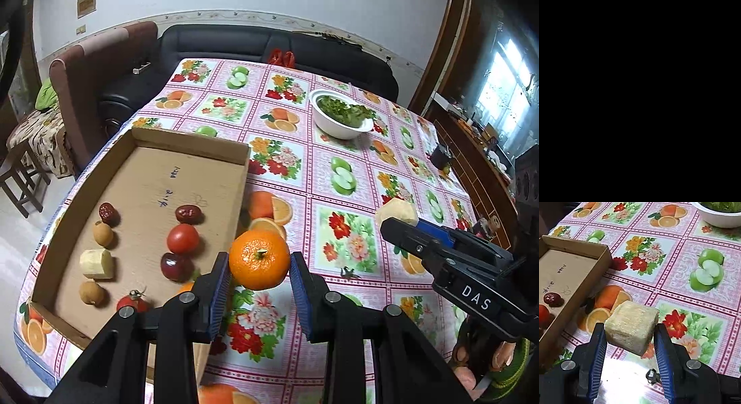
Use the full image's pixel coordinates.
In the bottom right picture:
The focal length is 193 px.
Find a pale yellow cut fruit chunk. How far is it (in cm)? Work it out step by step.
Location: (631, 329)
Edges: (610, 316), (652, 334)
Apparent size = √((652 - 610)² + (334 - 316)²) = 46 px
True size ≈ 2.8 cm
Distance from the camera = focal length · true size / apparent size = 193 · 2.8 / 46 = 11.7 cm
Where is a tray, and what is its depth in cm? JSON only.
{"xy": [574, 247], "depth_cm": 37.4}
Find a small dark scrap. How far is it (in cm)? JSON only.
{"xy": [651, 374], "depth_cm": 20.0}
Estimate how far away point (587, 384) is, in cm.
7.0
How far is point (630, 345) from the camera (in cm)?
11.0
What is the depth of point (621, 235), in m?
0.395
